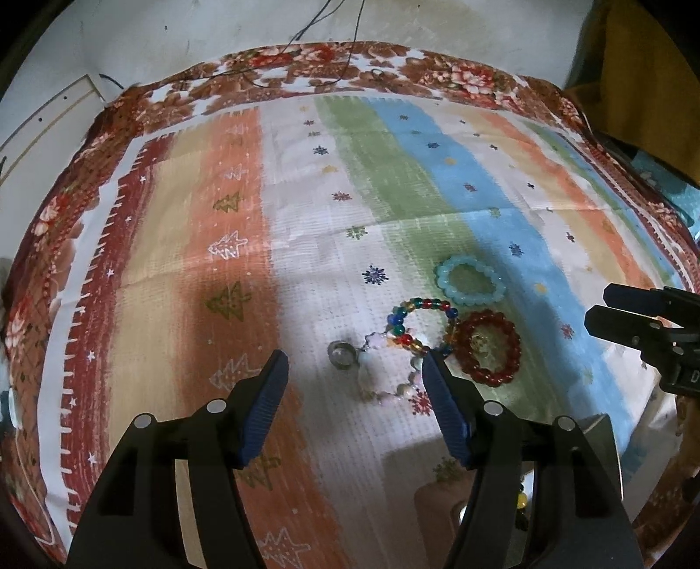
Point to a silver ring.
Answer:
(341, 354)

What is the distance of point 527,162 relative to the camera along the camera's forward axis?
42.1cm

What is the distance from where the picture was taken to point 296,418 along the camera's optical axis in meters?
0.170

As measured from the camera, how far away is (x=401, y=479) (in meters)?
0.152

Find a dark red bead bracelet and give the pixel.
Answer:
[488, 346]

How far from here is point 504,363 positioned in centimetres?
20.8

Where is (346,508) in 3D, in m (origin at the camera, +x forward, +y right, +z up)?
(0.136, -0.005, -0.147)

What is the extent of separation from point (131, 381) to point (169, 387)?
0.045 metres

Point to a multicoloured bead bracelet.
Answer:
(421, 323)

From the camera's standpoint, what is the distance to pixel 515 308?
0.239 metres

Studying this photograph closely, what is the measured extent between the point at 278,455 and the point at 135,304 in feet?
0.659

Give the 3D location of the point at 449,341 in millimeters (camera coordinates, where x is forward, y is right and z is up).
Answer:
(216, 81, -45)

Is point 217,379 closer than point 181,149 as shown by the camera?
Yes

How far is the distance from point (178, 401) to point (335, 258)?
18.9cm

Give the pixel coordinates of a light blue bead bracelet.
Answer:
(469, 279)

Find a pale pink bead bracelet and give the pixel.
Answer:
(385, 376)

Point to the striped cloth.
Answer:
(306, 196)

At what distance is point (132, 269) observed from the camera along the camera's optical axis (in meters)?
0.225

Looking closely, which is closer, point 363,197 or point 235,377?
point 235,377

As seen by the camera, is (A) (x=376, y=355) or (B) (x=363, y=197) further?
(B) (x=363, y=197)

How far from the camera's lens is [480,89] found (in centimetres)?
65.0

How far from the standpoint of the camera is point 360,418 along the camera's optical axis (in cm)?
17.5

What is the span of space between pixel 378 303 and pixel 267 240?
127 mm
